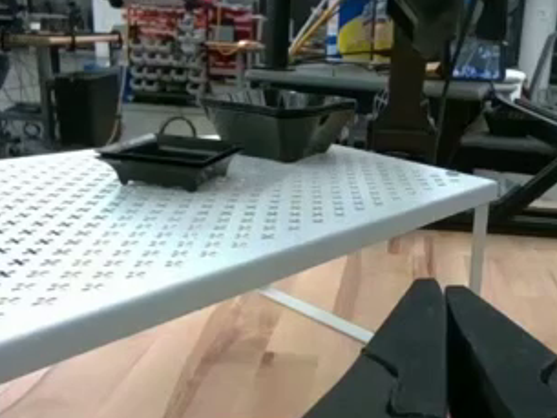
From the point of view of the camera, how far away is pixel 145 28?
3947 millimetres

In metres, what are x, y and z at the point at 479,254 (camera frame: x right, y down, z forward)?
(0.141, 0.032, 0.400)

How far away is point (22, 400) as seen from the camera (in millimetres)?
415

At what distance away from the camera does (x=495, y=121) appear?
1.021 meters

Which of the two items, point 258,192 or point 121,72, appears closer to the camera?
point 258,192

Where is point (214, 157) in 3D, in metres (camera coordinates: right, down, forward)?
(-0.037, -0.031, 0.376)

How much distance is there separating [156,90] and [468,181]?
151.23 inches

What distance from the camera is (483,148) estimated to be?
0.953 m

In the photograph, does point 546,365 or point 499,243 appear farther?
point 499,243

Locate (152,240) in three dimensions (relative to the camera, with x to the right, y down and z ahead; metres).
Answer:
(-0.053, 0.013, 0.271)

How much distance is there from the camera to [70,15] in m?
3.747

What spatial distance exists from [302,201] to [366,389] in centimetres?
26.8

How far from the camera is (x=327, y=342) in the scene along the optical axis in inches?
18.87

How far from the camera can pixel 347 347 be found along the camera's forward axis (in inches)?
18.50

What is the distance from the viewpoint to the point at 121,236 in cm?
27.5

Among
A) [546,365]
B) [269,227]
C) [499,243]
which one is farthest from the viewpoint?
[499,243]

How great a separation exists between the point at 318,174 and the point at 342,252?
112mm

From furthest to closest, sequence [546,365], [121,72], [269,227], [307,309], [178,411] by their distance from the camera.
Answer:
[121,72] > [307,309] > [178,411] > [269,227] > [546,365]

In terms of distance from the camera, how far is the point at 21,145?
315.0cm

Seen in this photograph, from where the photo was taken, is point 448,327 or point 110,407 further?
point 110,407

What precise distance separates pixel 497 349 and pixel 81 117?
11.784 feet

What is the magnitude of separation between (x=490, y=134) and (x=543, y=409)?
103.3 cm

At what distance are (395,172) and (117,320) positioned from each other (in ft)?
0.790
